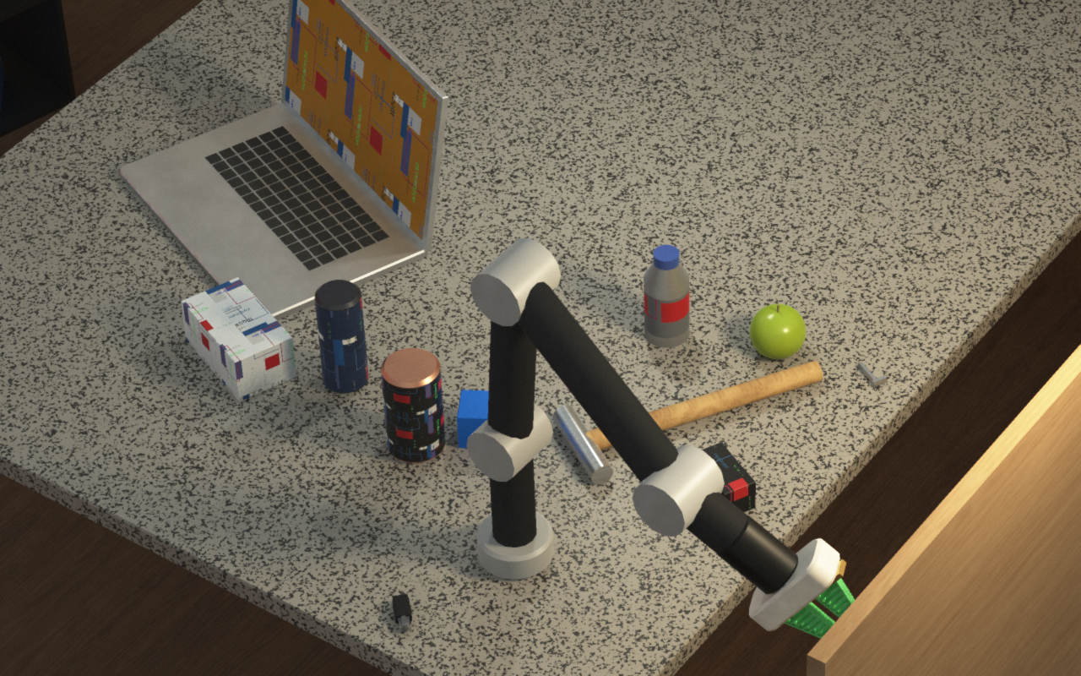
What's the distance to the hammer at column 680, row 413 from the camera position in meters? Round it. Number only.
3.9
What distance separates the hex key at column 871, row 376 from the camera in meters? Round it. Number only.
4.0
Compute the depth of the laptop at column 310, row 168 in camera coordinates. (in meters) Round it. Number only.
4.3
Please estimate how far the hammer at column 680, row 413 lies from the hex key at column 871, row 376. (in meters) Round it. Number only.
0.2
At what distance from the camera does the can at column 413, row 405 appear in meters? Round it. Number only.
3.8
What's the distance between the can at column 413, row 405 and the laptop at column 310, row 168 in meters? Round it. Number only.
0.6
